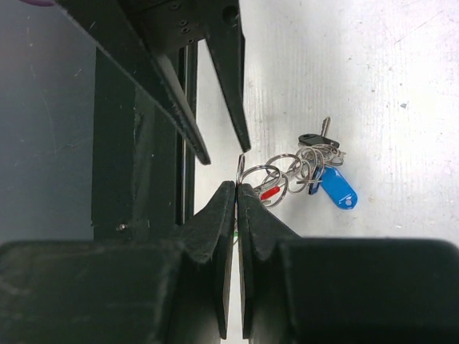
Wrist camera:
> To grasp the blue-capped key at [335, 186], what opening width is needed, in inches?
0.8in
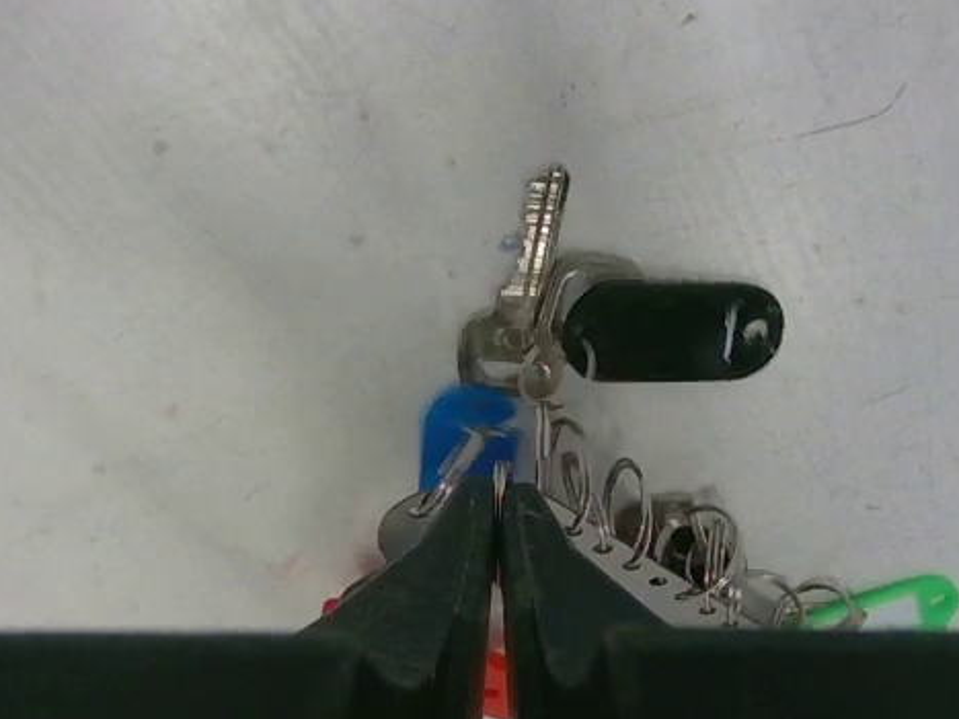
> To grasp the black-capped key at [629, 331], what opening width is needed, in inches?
0.9in
